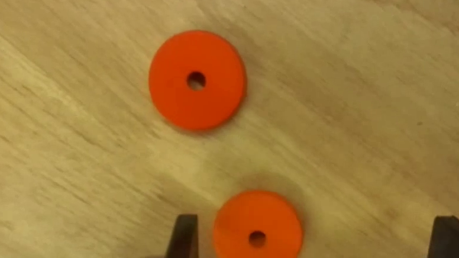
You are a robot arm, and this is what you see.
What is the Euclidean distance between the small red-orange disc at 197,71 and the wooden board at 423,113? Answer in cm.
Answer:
Roughly 9.0 cm
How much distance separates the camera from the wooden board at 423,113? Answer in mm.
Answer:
Roughly 172 mm
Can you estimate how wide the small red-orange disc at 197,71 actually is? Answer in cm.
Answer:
Roughly 3.6 cm
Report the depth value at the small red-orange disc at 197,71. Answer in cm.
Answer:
Roughly 16.2 cm
